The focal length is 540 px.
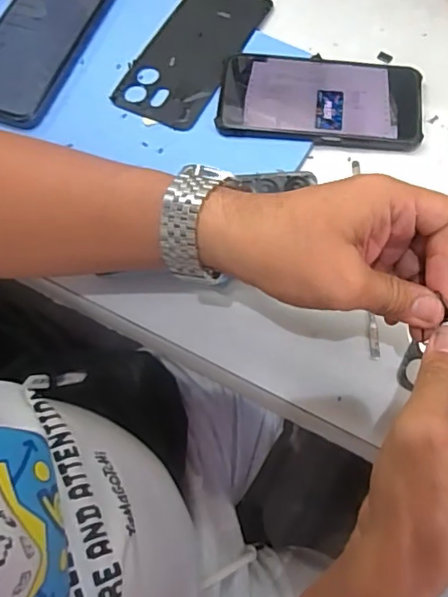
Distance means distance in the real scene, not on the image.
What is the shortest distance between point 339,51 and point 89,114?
21.8cm

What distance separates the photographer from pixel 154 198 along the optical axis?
0.961ft

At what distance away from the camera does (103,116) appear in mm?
457

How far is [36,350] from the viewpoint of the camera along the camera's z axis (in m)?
0.499

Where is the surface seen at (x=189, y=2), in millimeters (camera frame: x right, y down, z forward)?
(-24, -264, 483)

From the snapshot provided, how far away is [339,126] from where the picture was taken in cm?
41.6

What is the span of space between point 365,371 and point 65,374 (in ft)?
0.871

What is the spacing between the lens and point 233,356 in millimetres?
384

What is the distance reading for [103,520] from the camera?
1.165 feet

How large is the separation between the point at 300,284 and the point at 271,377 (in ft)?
0.434

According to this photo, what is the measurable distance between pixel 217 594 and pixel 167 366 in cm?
21.4

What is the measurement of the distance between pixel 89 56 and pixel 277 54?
156 mm

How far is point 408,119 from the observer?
0.407m

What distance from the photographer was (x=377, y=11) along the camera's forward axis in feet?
1.520

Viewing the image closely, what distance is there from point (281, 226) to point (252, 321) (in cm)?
13.8

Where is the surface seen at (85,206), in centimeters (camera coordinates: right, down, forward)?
(-6.9, -5.1, 31.1)

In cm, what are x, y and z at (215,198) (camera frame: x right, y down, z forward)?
(-0.1, -5.3, 28.3)

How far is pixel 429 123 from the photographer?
42.1 cm
